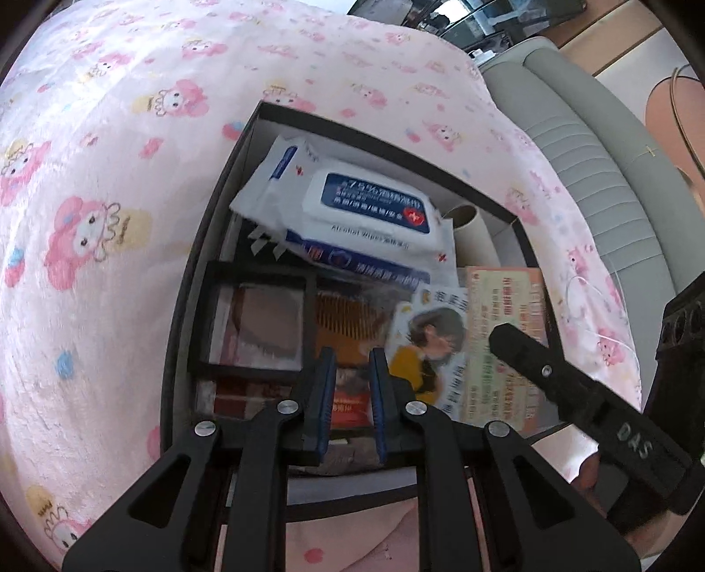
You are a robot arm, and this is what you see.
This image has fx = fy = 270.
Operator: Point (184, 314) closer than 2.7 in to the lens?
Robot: no
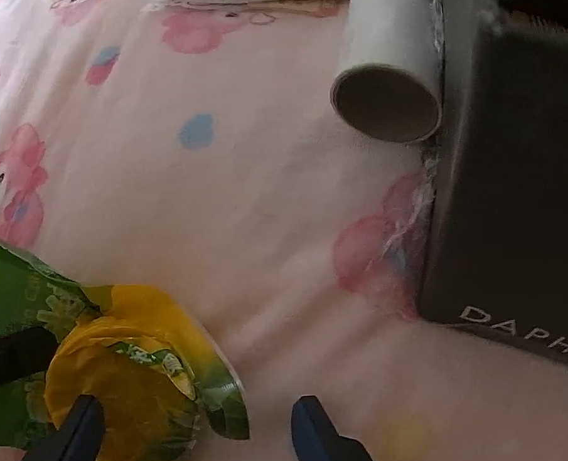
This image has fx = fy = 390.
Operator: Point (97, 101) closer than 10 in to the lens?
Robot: yes
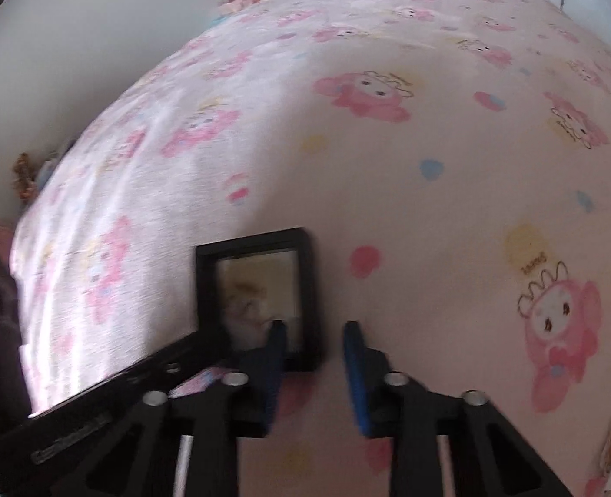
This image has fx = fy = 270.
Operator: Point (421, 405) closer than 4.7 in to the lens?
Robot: yes
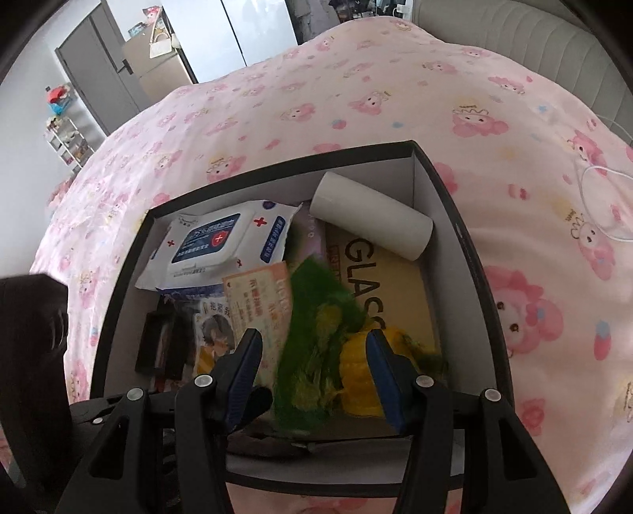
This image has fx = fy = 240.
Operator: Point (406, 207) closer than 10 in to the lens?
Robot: yes
